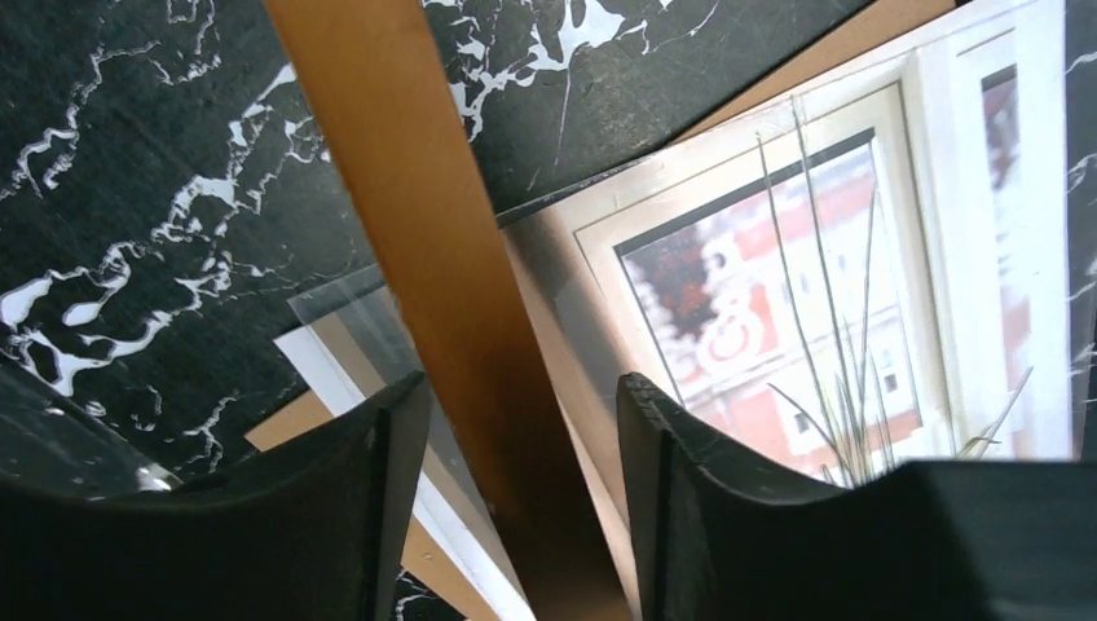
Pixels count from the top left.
### For a two-finger grasp, how wide is the pane at column 703, row 265?
98mm

### camera to the wooden bar at column 360, row 44 distance pls
106mm

